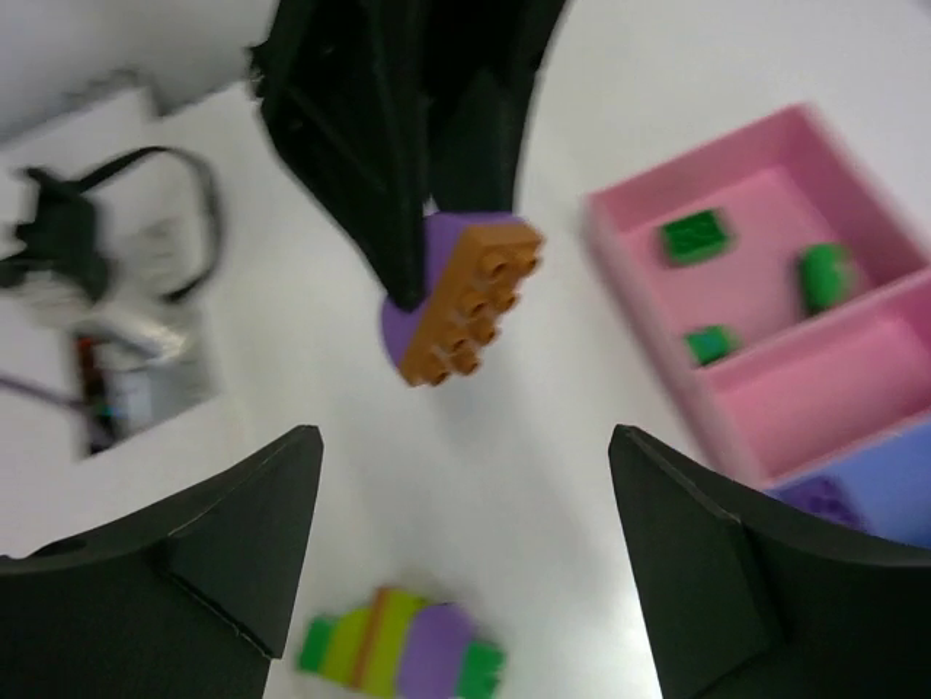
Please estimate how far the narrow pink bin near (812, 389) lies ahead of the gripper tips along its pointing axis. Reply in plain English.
Roughly 6.2 inches.
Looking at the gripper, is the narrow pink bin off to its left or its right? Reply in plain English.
Right, I think.
